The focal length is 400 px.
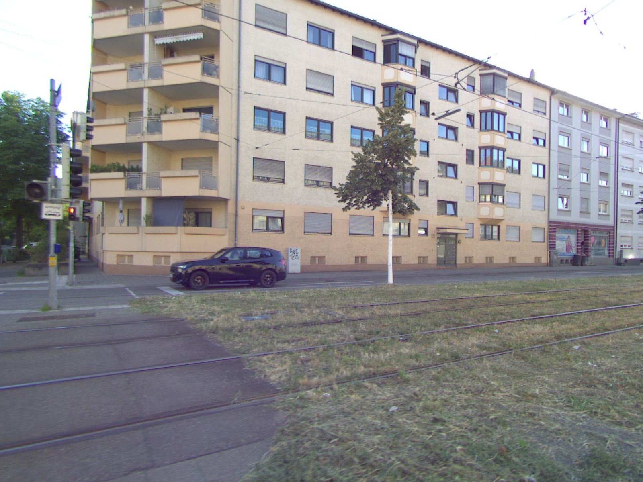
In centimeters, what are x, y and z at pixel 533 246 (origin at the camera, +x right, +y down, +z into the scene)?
(1891, 46, 3542)

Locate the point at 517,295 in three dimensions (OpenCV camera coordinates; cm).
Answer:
(582, 155, 1174)

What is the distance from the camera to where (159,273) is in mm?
20003

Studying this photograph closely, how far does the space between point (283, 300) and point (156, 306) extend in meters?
2.88

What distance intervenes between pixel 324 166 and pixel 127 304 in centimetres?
1705

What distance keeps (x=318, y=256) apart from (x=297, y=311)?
16025 millimetres

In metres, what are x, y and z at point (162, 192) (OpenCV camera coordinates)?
(-8.16, -2.38, 20.31)

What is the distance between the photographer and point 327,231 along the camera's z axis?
24551 mm

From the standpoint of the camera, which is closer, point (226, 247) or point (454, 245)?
point (226, 247)

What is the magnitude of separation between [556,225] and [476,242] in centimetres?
1156

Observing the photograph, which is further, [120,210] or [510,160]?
[510,160]

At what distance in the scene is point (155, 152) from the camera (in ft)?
70.5

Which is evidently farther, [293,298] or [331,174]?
[331,174]

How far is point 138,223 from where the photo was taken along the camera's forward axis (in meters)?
20.7

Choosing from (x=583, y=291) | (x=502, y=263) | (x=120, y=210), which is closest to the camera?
(x=583, y=291)

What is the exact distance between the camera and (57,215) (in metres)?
8.84

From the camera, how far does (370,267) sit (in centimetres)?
2619

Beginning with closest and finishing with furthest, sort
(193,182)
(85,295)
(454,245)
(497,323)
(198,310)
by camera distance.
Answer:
(497,323) < (198,310) < (85,295) < (193,182) < (454,245)

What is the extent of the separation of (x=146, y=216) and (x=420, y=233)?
59.3 feet

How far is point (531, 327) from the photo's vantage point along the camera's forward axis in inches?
273

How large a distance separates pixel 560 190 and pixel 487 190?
1163 cm

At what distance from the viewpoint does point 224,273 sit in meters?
15.6

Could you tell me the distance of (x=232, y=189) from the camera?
2155 cm
